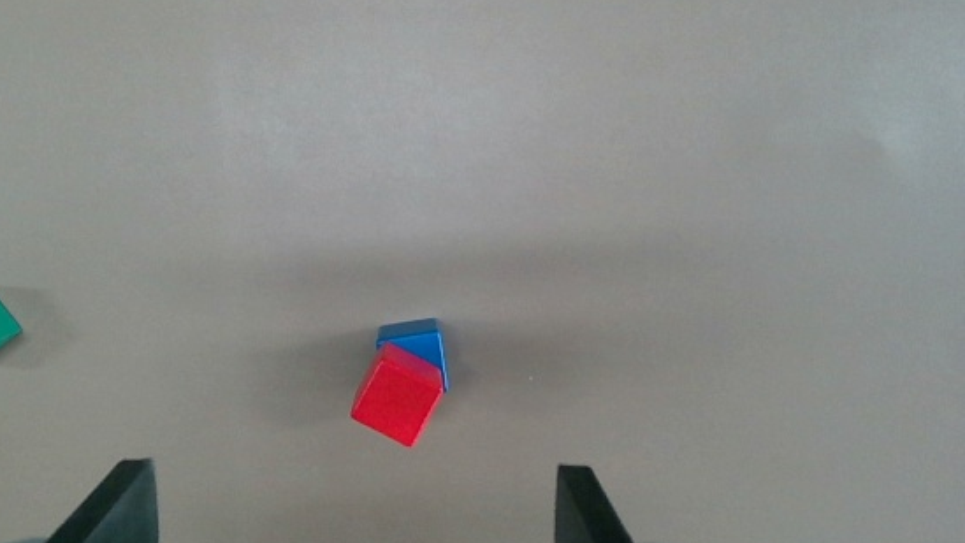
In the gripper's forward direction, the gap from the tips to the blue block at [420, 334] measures 14 inches.
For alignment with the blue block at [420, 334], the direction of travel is right.
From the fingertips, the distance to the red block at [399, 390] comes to 12 inches.
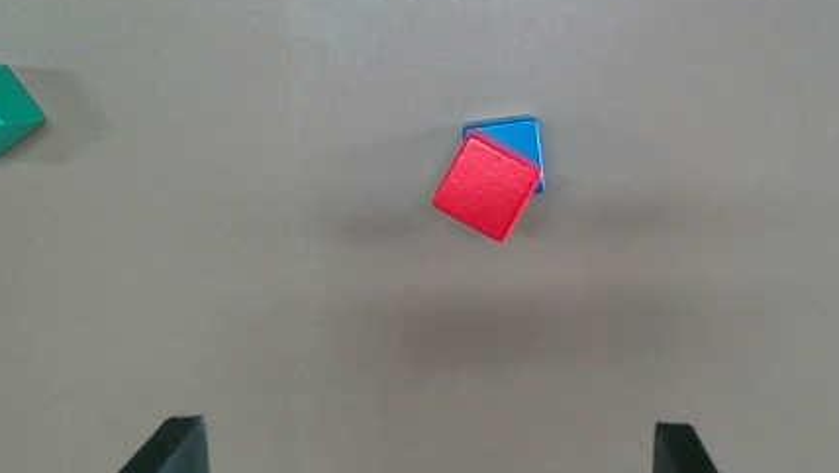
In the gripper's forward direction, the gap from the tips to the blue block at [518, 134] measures 13 inches.
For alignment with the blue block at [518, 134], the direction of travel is right.
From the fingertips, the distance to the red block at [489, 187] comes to 12 inches.
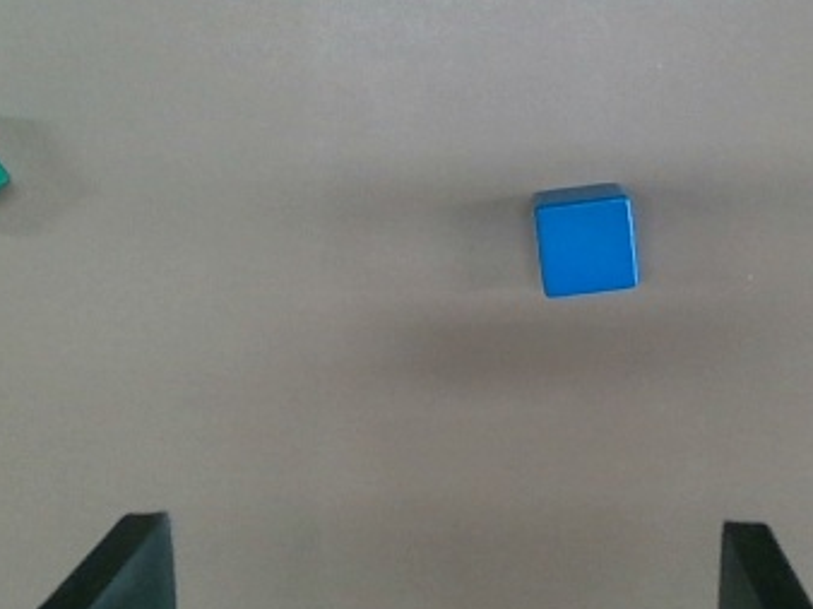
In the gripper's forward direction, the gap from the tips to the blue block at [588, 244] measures 13 inches.
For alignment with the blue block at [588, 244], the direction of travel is right.
